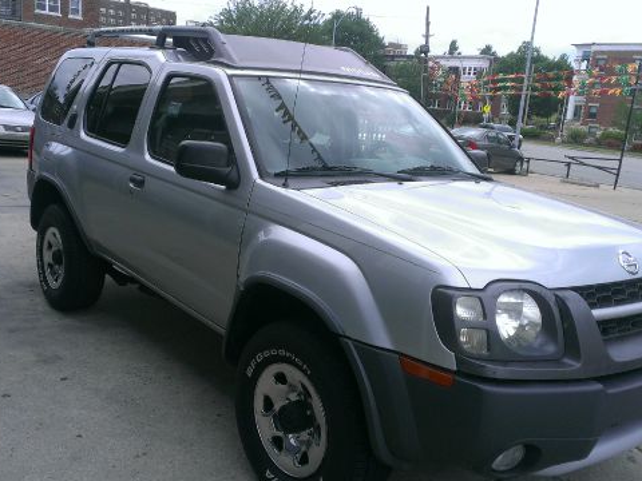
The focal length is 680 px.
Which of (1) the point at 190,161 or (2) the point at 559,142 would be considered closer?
(1) the point at 190,161

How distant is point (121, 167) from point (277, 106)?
119cm

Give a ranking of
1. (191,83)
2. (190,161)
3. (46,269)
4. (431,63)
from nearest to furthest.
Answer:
(190,161)
(191,83)
(46,269)
(431,63)

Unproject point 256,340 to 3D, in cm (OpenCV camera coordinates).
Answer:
(-28, 43, 291)

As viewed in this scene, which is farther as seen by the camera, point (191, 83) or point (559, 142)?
point (559, 142)

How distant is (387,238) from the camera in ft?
8.04

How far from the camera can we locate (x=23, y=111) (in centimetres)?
1511

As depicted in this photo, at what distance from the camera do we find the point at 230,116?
3.31 m

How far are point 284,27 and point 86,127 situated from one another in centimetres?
2652

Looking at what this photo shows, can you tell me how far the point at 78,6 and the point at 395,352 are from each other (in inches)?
1509

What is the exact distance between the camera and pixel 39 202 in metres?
5.16

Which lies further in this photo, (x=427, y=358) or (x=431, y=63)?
(x=431, y=63)

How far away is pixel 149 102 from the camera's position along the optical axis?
13.0ft

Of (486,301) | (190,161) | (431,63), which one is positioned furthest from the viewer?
(431,63)

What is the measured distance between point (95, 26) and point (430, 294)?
39602mm

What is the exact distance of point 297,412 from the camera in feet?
8.98

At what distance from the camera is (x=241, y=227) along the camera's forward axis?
10.2 ft

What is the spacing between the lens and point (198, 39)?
158 inches

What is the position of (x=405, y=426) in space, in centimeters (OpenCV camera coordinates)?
(29, 63, 231)

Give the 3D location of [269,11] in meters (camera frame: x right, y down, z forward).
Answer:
(-2.46, -10.92, 32.47)

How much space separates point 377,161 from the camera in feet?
11.7

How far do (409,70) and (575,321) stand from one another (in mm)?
66026

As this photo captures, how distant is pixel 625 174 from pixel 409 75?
38784mm
